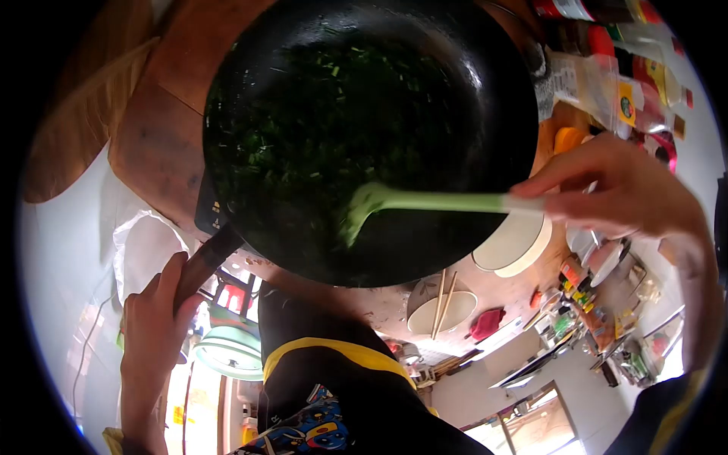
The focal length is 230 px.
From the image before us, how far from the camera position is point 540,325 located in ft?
3.114

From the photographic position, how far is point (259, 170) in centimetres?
20.9

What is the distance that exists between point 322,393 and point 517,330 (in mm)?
984

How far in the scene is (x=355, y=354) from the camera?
326 millimetres

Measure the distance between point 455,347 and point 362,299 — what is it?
57.0cm

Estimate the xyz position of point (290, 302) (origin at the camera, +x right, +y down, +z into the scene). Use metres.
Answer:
(-0.171, 0.136, 0.417)

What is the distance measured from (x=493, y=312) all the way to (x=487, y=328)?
0.066m

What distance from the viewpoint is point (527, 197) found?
0.453ft

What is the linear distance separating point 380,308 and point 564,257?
613 millimetres

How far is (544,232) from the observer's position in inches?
18.84

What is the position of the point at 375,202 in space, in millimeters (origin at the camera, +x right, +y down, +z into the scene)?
(-2, -26, 209)

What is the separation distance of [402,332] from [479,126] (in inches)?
21.66

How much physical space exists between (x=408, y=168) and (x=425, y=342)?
63.0 centimetres

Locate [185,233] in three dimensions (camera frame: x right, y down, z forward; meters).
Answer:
(-0.340, 0.001, 0.310)

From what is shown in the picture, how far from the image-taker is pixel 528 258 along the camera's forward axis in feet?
1.755

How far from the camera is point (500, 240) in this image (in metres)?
0.371

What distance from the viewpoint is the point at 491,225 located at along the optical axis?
222 mm

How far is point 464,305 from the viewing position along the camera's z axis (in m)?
0.471
